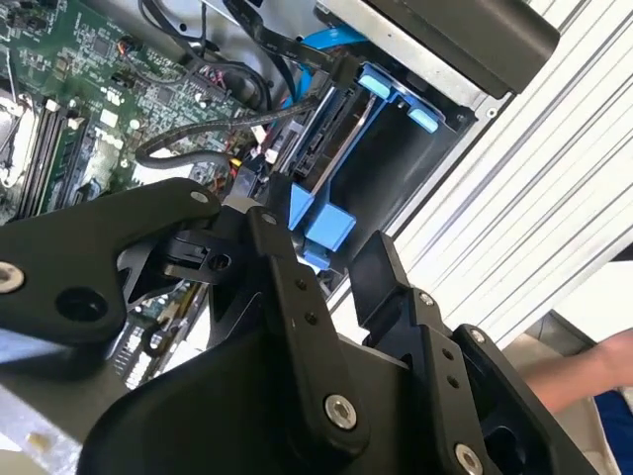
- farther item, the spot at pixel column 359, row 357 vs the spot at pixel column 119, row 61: The spot at pixel column 119, row 61.
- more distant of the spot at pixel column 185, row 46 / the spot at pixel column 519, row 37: The spot at pixel column 185, row 46.
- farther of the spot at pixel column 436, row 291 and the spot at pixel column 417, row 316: The spot at pixel column 436, row 291.
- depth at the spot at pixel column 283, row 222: 11.9 cm.
